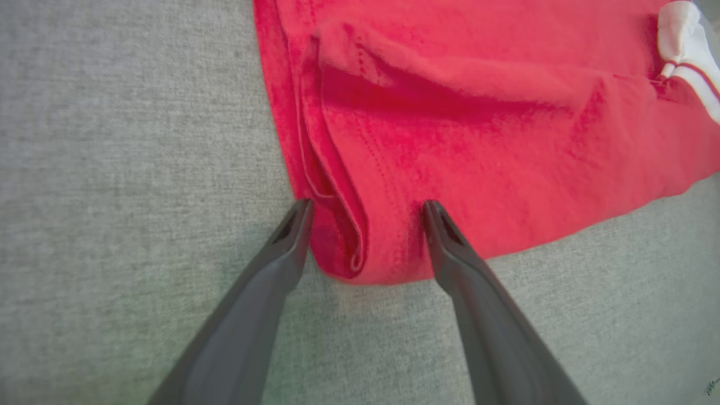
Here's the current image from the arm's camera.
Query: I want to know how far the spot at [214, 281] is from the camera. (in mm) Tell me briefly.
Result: Somewhere near 83mm.
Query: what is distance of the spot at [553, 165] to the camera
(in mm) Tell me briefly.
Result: Estimated at 133mm.
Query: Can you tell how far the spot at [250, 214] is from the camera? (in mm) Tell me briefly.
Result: Somewhere near 89mm.
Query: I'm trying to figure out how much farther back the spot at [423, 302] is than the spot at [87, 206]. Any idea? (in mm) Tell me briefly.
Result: by 30mm
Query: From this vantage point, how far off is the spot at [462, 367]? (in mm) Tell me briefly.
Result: It's 109mm away.
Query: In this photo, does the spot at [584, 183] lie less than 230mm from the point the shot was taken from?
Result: yes
